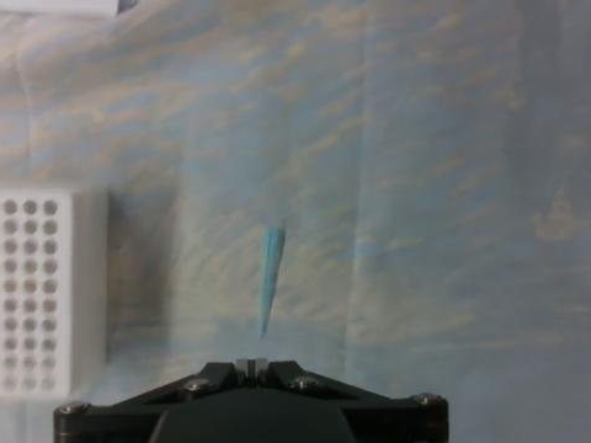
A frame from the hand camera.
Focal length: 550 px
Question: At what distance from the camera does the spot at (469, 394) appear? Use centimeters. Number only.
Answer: 37.2

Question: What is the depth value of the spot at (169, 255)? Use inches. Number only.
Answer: 13.9

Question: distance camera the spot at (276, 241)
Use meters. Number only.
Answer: 0.357

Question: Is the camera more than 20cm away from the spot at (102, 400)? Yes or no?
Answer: yes

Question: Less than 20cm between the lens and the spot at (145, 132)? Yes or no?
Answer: no

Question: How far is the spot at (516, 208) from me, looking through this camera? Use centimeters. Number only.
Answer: 36.5

